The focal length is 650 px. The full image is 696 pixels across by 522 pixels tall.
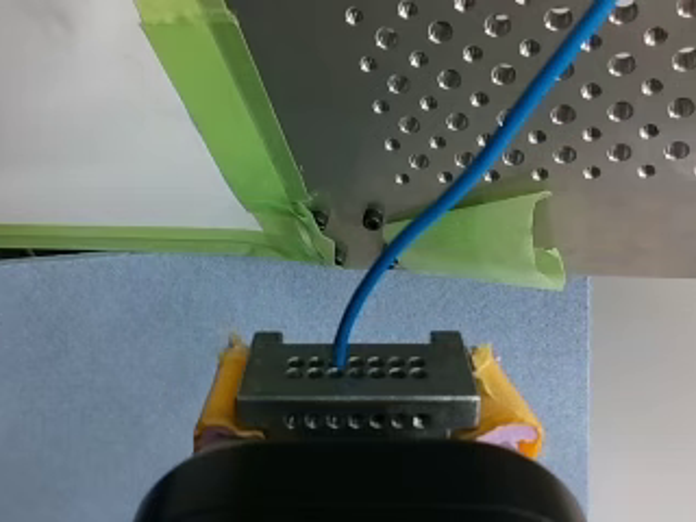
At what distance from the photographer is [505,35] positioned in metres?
0.237

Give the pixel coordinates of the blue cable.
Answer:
(468, 177)

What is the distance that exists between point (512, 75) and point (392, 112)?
5.2cm

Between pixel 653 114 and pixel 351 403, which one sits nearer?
pixel 351 403

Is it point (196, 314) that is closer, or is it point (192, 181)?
point (192, 181)

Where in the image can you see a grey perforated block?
[359,386]

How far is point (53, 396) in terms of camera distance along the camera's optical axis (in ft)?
1.761

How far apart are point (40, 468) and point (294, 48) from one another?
0.513 metres

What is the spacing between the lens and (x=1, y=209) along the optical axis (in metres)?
0.433

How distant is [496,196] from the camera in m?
0.301

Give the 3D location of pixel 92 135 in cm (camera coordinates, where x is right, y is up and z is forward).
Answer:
(-13.4, 6.5, 34.5)

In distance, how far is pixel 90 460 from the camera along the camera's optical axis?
1.912ft

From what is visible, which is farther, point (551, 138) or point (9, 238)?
point (9, 238)

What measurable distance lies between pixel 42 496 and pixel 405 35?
1.949 feet

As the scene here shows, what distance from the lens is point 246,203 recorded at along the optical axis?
1.157ft

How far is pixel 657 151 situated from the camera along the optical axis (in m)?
0.260

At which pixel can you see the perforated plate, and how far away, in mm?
[644,218], 290 mm

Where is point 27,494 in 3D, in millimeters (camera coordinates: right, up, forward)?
(-314, -229, 636)

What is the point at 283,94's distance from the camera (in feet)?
0.933

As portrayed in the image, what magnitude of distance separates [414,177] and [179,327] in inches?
9.44
